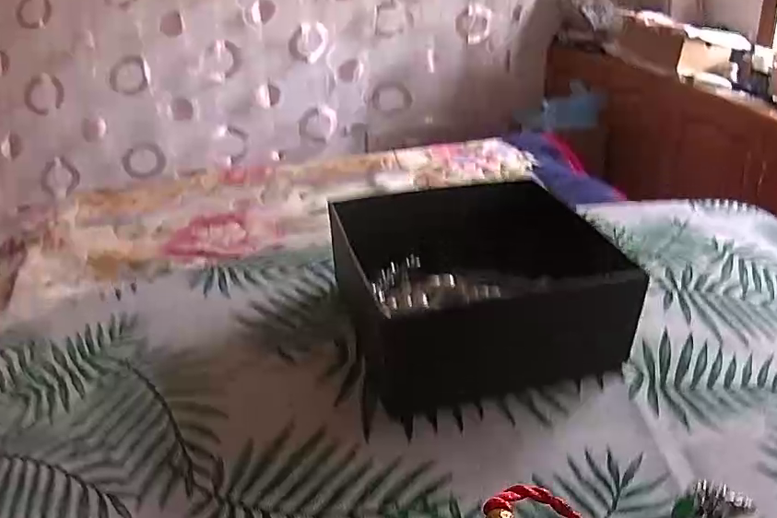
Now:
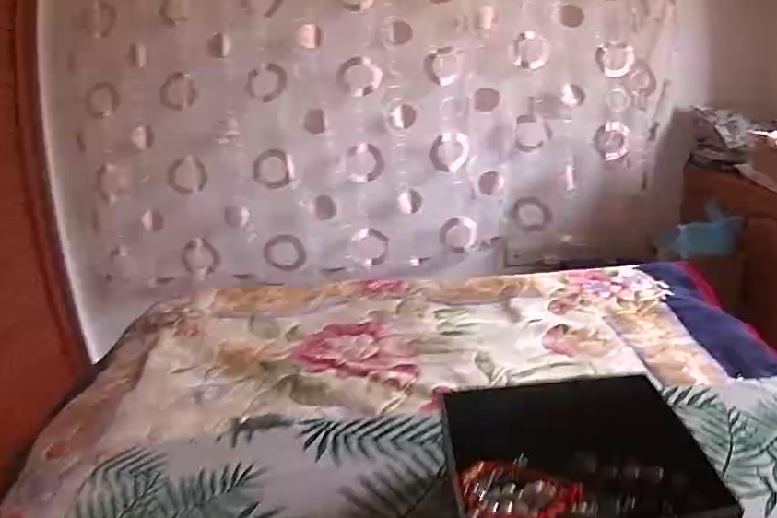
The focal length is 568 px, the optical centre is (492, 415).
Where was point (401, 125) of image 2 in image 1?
[259, 20]
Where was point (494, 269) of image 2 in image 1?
[356, 152]
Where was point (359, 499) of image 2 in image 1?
[252, 321]
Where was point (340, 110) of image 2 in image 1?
[198, 10]
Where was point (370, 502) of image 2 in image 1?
[263, 322]
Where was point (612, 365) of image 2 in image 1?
hidden
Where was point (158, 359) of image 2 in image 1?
[28, 275]
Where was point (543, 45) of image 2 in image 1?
out of view
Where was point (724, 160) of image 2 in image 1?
[590, 41]
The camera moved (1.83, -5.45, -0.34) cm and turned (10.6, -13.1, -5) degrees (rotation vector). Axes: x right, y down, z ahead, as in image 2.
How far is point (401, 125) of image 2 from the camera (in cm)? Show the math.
Same point in image 1: (259, 20)
Lens distortion: too large to triangulate
Estimated depth ≈ 182.1 cm
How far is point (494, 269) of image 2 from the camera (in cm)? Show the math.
Same point in image 1: (356, 152)
Lens distortion: too large to triangulate
Estimated depth ≈ 219.8 cm
